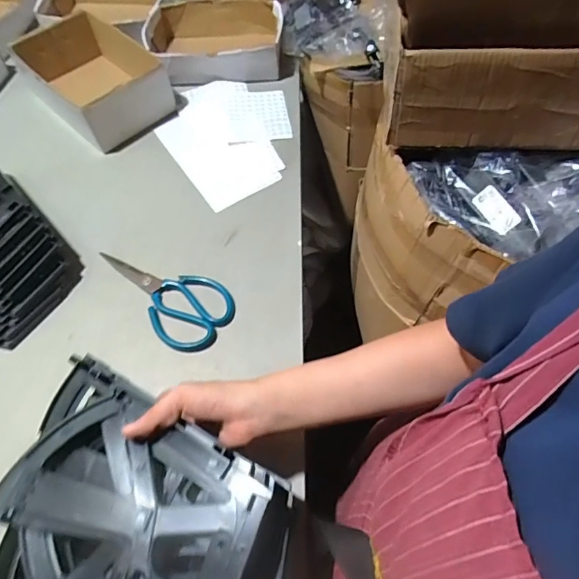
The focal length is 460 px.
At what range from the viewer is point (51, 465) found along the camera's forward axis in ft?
1.43

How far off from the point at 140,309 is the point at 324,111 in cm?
52.8

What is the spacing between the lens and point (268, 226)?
681 mm

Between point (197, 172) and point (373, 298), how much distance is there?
0.36 metres

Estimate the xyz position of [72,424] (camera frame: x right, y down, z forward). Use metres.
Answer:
(-0.215, 0.134, 0.452)

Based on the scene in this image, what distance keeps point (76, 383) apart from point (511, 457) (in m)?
0.43

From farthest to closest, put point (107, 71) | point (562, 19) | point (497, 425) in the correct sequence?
point (107, 71)
point (562, 19)
point (497, 425)

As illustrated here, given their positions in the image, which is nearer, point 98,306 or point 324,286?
point 98,306

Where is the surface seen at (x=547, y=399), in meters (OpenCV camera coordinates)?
(0.113, 0.048, 0.200)

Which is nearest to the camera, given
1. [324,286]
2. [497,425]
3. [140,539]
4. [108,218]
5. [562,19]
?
[497,425]

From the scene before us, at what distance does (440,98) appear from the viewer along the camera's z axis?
519 mm

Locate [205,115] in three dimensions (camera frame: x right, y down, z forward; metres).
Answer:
(-0.151, -0.314, 0.820)

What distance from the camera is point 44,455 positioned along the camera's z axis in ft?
1.43

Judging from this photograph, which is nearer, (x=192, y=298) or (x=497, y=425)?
(x=497, y=425)

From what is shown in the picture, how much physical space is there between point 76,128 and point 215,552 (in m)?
0.77

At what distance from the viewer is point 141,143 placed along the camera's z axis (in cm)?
80.3

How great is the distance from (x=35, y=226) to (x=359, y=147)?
576 millimetres

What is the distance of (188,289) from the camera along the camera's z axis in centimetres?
63.2

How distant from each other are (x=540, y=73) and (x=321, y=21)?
461 millimetres

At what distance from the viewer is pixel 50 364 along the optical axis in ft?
1.93

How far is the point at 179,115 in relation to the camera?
0.84 meters

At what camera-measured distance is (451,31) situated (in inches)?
20.20

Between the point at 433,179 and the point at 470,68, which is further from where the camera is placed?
the point at 433,179
